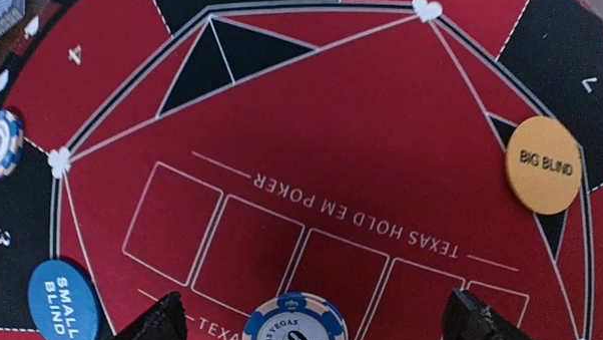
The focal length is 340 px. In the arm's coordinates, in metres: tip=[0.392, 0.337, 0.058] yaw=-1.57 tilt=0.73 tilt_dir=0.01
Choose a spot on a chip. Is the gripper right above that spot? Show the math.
Chip: at (294, 334)
Spot straight below the gripper: (318, 300)
Offset right in the picture ≈ -0.009 m
Offset up in the picture ≈ -0.014 m
Picture right, in the arm's axes = (cos(yaw), sin(yaw)) = (cos(-1.57), sin(-1.57)) = (0.001, -1.000)
Picture up, in the arm's axes = (-sin(yaw), cos(yaw)) = (1.000, 0.001)
Move = offset right × picture right + offset up × picture up = -0.009 × (0.001, -1.000) + (-0.014) × (1.000, 0.001) = (-0.014, 0.009) m
Goal = tip + move = (0.392, 0.337) + (-0.014, 0.009) = (0.378, 0.346) m
Length of the move = √((-0.014)² + 0.009²) = 0.017 m
Lined up (within 0.02 m)? 0.017 < 0.02, so yes
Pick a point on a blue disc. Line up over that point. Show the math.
Blue disc: at (61, 297)
Spot straight below the gripper: (318, 300)
Offset right in the picture ≈ -0.125 m
Offset up in the picture ≈ -0.013 m
Picture right, in the arm's axes = (cos(yaw), sin(yaw)) = (cos(-1.57), sin(-1.57)) = (0.001, -1.000)
Picture up, in the arm's axes = (-sin(yaw), cos(yaw)) = (1.000, 0.001)
Move = offset right × picture right + offset up × picture up = -0.125 × (0.001, -1.000) + (-0.013) × (1.000, 0.001) = (-0.013, 0.125) m
Goal = tip + move = (0.392, 0.337) + (-0.013, 0.125) = (0.379, 0.462) m
Length of the move = √((-0.013)² + 0.125²) = 0.126 m
Lined up before moving (within 0.02 m)? 0.126 ≥ 0.02, so no
